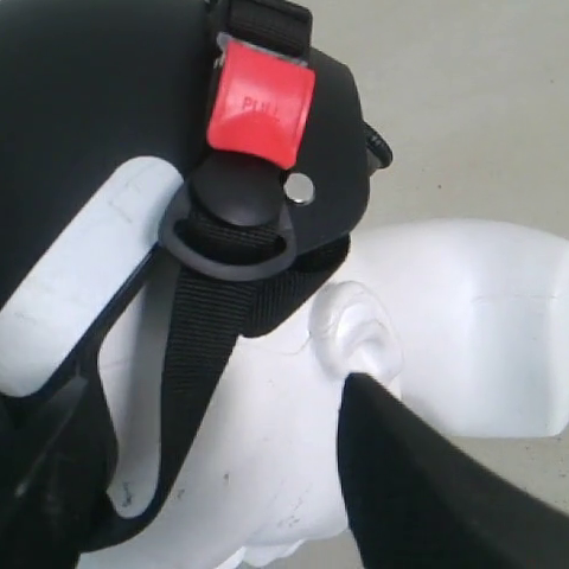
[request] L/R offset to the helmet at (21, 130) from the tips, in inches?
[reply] 2 in to the left
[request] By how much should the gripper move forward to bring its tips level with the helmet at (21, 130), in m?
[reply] 0.05 m
